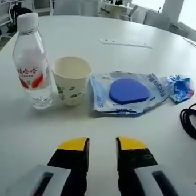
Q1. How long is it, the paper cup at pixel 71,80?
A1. 9.0 cm.

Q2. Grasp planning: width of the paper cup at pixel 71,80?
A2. 5.9 cm.

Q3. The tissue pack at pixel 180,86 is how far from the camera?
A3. 34.6 cm.

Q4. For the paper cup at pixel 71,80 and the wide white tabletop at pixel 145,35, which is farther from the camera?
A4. The wide white tabletop.

